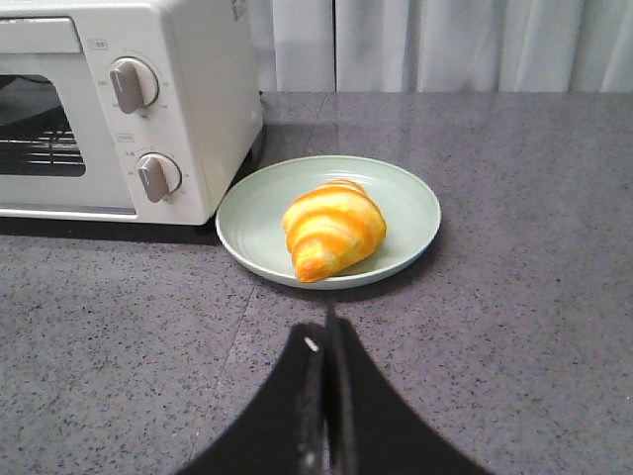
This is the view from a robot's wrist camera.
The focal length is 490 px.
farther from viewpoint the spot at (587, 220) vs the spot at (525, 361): The spot at (587, 220)
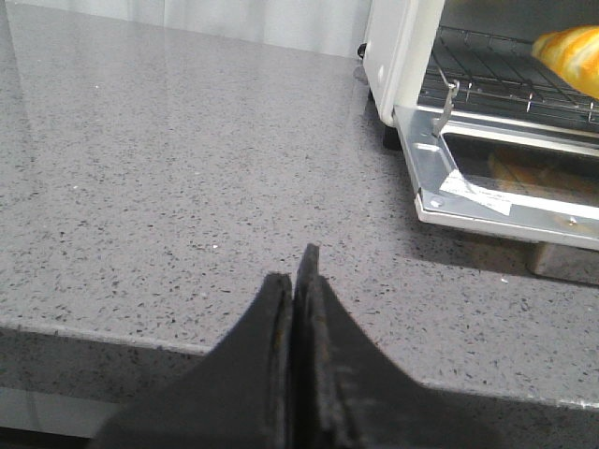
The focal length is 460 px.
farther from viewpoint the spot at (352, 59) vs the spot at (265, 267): The spot at (352, 59)
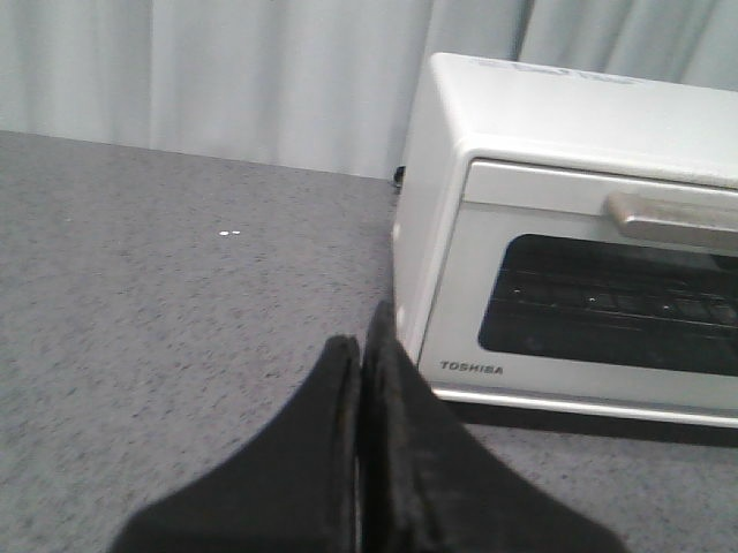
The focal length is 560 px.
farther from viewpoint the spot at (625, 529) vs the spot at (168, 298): The spot at (168, 298)
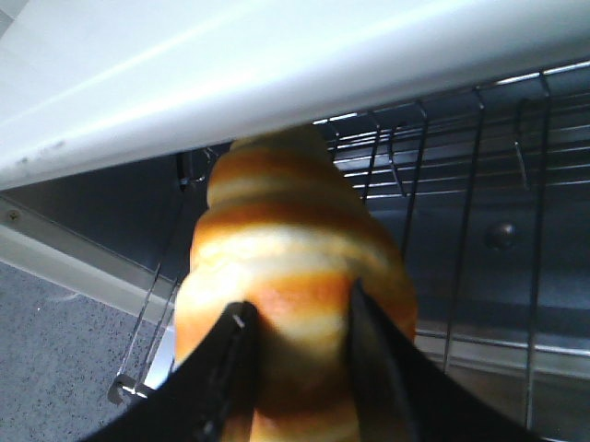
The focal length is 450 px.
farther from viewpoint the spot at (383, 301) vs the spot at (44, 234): The spot at (44, 234)
